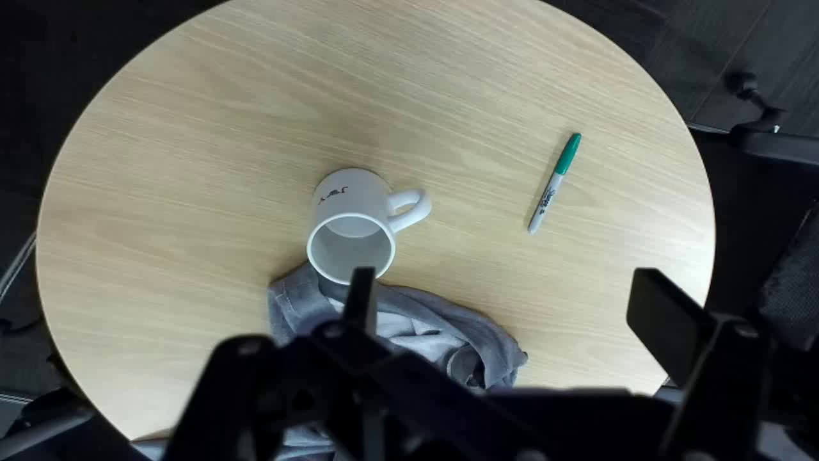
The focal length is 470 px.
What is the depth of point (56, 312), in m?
0.62
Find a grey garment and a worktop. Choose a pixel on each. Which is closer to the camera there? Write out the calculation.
Grey garment: pixel (441, 328), depth ≈ 62.6 cm
Worktop: pixel (192, 161), depth ≈ 52.6 cm
Depths: 52.6 < 62.6
Answer: worktop
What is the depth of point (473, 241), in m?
0.60
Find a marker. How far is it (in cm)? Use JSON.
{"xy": [553, 183], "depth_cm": 56.0}
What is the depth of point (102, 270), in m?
0.59
